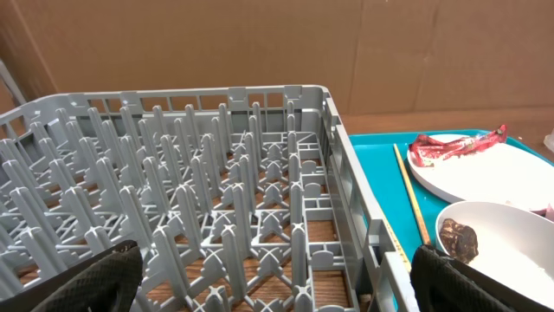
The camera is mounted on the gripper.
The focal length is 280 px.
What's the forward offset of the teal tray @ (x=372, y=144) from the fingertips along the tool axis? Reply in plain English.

The teal tray @ (x=372, y=144): 37.9 centimetres.

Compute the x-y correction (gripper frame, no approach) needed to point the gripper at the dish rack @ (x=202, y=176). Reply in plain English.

It's 8.2 centimetres left and 8.3 centimetres down.

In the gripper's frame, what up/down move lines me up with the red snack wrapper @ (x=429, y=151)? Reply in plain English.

Go 10.4 centimetres down.

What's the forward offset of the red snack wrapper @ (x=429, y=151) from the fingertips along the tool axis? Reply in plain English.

The red snack wrapper @ (x=429, y=151): 31.0 centimetres.

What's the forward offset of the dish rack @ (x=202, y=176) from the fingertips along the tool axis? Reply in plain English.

The dish rack @ (x=202, y=176): 19.7 centimetres.

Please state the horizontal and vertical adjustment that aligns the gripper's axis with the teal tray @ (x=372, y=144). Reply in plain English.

The gripper should go 16.5 centimetres right and 12.4 centimetres down.

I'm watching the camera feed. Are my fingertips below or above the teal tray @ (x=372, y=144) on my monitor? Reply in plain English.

The fingertips appear below the teal tray @ (x=372, y=144) in the photo.

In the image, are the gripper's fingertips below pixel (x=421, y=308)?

No.

